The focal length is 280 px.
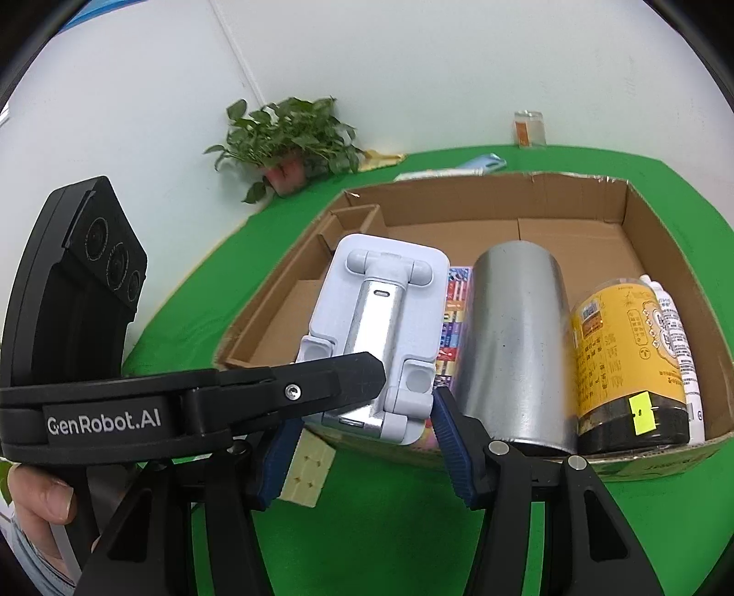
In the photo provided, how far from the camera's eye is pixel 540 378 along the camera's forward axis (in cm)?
12.6

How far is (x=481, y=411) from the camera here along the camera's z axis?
135 millimetres

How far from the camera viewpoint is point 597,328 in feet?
0.447

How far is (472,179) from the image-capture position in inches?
13.13

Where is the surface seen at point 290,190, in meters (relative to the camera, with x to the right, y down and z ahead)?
(-0.260, -0.414, 0.826)

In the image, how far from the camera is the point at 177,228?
2.090 feet

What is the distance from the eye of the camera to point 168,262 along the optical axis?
627 millimetres

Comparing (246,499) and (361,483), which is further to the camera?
(361,483)

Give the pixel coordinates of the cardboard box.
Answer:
(633, 220)

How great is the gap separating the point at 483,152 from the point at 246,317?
2.296 feet

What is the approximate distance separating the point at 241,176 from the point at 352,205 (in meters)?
0.615

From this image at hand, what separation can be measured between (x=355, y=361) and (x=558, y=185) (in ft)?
1.194

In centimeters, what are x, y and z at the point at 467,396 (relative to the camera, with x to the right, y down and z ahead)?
(5.6, 4.6, 15.3)

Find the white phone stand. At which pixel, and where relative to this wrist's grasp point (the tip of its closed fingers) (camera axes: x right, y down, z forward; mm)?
[380,330], offset (4, -31, 1)

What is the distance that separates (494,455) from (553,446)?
60 mm

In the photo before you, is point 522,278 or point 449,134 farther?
point 449,134

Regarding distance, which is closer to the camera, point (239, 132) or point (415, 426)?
point (415, 426)

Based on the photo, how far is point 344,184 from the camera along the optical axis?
72.7 centimetres

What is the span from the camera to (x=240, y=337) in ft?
0.854
